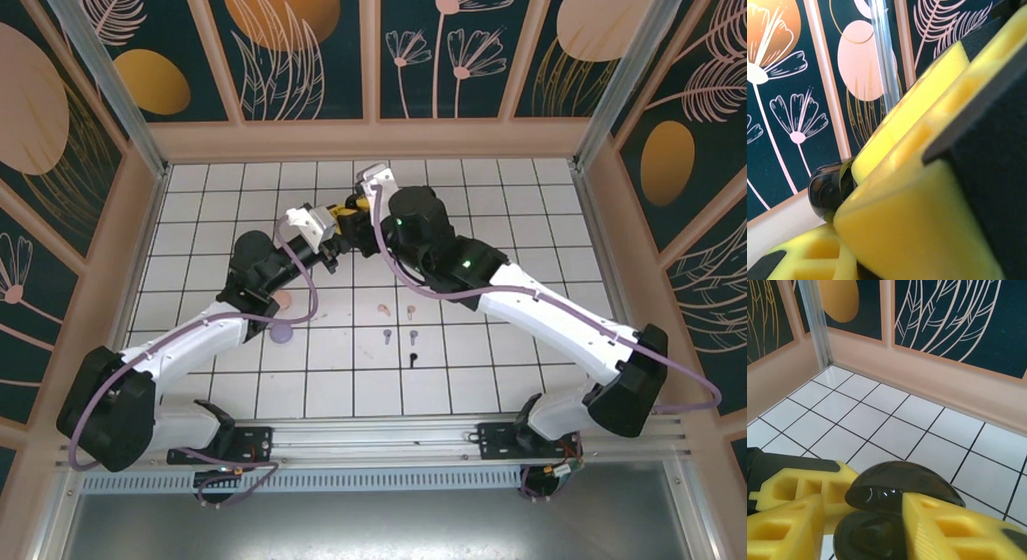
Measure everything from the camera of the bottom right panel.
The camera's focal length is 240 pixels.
How far left/right must the TCP travel to sit in line with the charging case at (900, 489) (millimetres)? Answer: 13 millimetres right
Gripper vs the charging case at (900, 489) in the camera picture: move up or move down to point straight at it? Answer: up
i need the depth for the charging case at (900, 489)
I need it in millimetres. Answer: ~87 millimetres
